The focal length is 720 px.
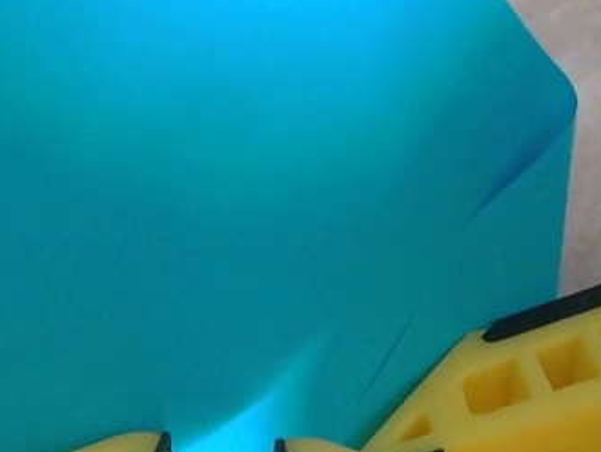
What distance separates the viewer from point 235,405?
0.336 ft

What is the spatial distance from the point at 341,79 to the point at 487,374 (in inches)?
2.32

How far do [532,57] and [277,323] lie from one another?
0.193 feet

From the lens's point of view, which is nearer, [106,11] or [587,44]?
[106,11]

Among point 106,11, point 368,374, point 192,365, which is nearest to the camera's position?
point 106,11

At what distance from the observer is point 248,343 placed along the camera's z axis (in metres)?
0.100

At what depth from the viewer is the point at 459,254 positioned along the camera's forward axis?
4.84 inches

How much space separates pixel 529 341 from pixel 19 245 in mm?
87

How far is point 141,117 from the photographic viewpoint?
0.261 feet

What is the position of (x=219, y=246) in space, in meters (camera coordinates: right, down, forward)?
(-0.011, 0.003, 0.092)

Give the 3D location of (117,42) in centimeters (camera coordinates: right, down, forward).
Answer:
(-2.0, -2.0, 7.5)

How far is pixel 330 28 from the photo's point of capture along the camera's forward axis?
91mm

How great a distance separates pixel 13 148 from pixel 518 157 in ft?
0.275

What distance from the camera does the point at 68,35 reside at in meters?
0.071

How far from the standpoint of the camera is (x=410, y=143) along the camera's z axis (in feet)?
0.349

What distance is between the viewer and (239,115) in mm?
87

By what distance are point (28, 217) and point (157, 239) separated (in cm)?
1.7

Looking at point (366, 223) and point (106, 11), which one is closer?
point (106, 11)

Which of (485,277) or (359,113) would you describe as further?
(485,277)

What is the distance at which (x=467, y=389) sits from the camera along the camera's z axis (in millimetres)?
125

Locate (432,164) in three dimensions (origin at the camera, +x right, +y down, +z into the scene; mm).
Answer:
(20, -9, 111)

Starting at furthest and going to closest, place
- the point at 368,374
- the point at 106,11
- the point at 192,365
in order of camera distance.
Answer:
the point at 368,374
the point at 192,365
the point at 106,11
